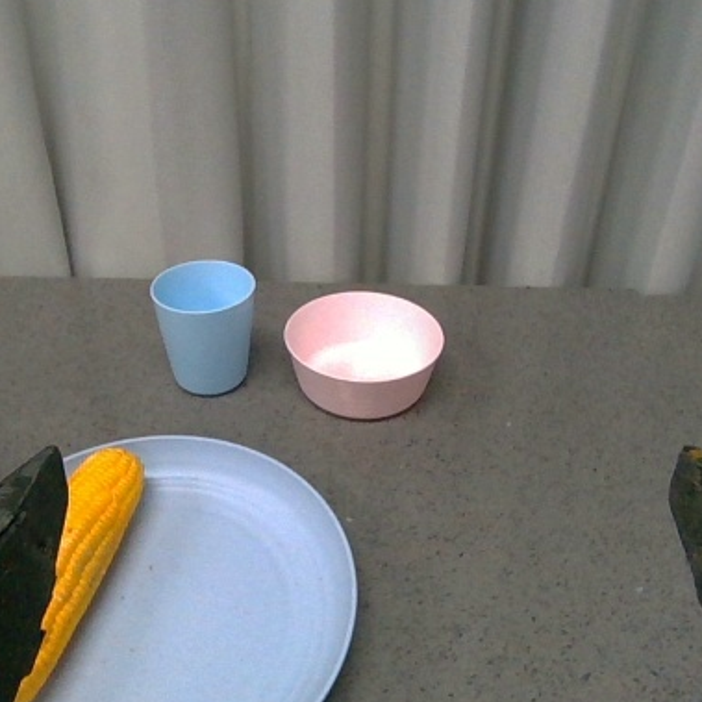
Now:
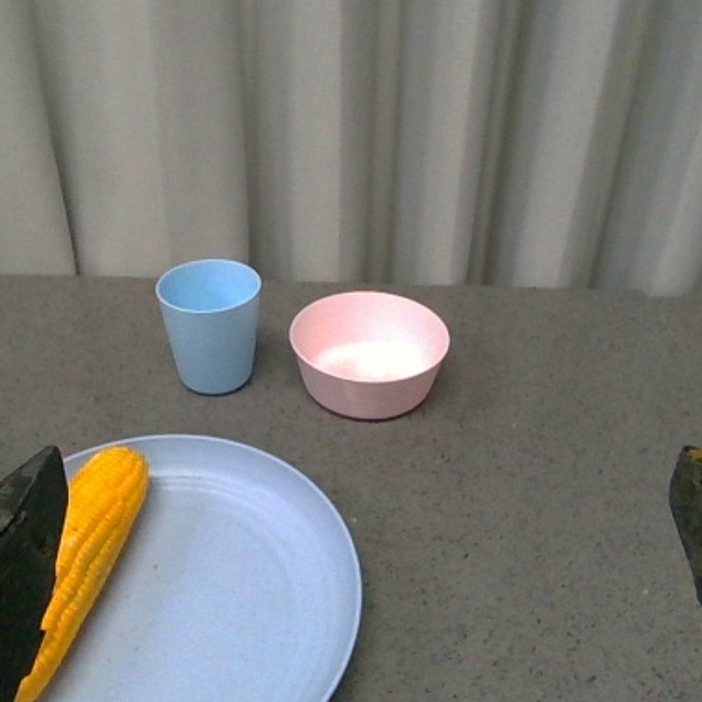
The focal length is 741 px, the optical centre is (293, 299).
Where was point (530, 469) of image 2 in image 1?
[525, 468]
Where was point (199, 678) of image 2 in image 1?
[194, 679]
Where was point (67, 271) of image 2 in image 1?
[62, 273]
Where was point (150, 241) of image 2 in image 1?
[145, 243]
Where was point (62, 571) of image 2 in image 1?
[59, 572]
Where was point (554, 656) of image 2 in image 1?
[549, 654]
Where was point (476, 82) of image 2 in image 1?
[469, 82]
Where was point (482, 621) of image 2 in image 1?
[477, 619]
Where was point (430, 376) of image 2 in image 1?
[425, 376]
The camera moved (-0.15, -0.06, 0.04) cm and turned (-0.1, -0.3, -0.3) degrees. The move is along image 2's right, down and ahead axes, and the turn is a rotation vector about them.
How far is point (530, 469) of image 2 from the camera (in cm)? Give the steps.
In image 1: (525, 468)
Lens distortion: small
Corrected for the turn = (525, 468) rotated by (0.1, 0.3, 0.3) degrees = (528, 468)
Shift in x = 528 - 530 = -2 px, too small to triangulate
Depth ~ 49.4 cm
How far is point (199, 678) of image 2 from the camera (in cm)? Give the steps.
In image 1: (194, 679)
Lens distortion: small
Corrected for the turn = (194, 679) rotated by (0.1, 0.3, 0.3) degrees = (196, 677)
Shift in x = 196 - 199 = -3 px, too small to triangulate
Depth ~ 36.5 cm
